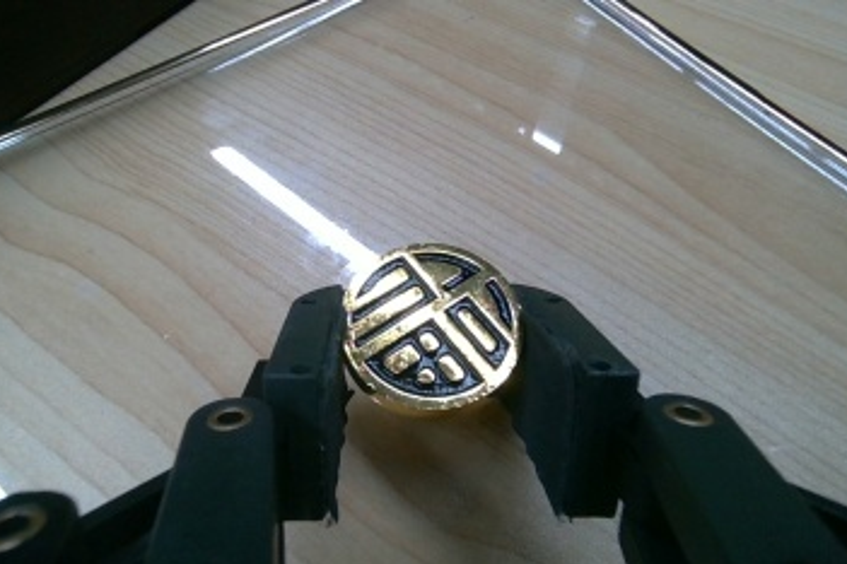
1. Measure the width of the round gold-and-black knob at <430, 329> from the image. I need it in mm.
Best guess: 29 mm.
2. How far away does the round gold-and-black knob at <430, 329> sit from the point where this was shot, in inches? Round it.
Looks like 3 in.
